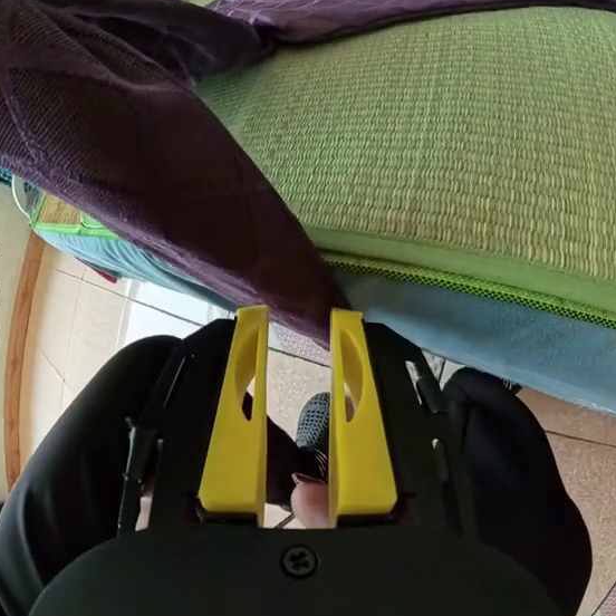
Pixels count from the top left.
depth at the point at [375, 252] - 16.7 centimeters
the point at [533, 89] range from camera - 15.2 centimeters
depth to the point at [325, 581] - 4.0 centimeters
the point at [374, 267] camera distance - 16.7 centimeters
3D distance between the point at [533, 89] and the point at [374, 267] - 17.5 centimeters
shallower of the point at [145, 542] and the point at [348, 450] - The point at [145, 542]
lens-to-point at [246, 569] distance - 4.1 centimeters
